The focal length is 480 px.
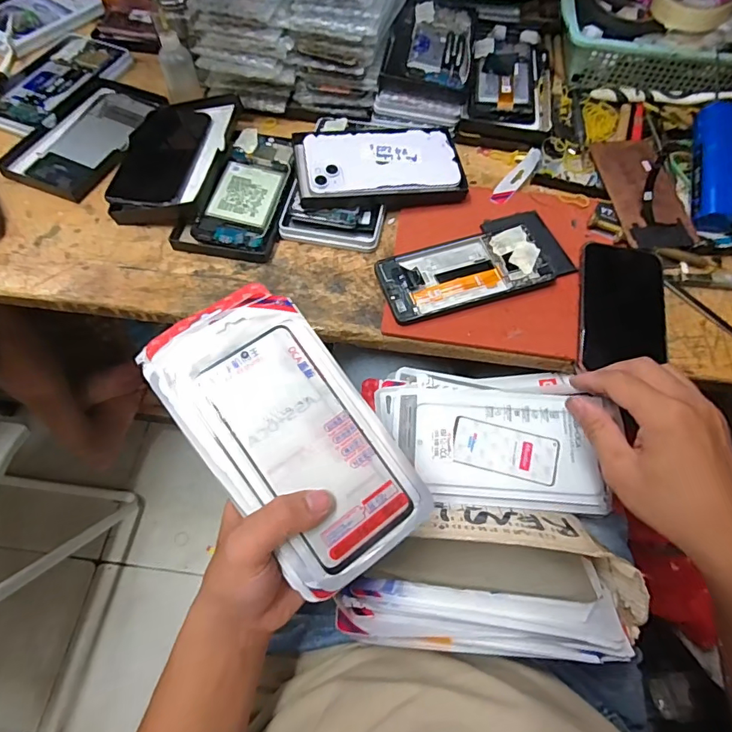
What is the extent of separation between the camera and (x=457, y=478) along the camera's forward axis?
0.41 metres

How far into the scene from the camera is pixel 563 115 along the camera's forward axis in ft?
1.83

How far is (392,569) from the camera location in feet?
1.17

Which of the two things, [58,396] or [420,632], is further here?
[58,396]

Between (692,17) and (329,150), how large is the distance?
0.45 metres

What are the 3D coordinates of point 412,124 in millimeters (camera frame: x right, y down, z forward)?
(53, -274, 543)

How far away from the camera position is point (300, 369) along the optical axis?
325 millimetres

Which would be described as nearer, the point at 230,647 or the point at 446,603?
the point at 230,647

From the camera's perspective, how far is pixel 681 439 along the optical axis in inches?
11.74

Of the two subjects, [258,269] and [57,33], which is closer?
[258,269]

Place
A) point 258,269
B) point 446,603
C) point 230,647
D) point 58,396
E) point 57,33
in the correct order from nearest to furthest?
point 230,647 → point 446,603 → point 258,269 → point 57,33 → point 58,396

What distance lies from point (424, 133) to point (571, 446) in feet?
1.15

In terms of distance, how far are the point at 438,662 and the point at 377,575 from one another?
0.232 ft

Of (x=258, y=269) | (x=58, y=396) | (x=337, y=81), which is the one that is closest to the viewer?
(x=258, y=269)

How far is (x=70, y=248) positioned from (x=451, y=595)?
46.5 cm

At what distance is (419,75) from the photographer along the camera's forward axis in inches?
20.80

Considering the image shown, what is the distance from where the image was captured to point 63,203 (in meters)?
0.49

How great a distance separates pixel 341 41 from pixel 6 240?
39.2cm

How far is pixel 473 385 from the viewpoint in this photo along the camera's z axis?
0.45 metres

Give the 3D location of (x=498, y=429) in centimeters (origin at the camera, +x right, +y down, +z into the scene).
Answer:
(11.7, 5.7, 42.5)

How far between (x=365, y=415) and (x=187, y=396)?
117 millimetres

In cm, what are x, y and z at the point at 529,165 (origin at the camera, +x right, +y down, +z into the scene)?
(17.8, -21.9, 52.2)

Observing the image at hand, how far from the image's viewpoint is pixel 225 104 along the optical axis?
1.729ft
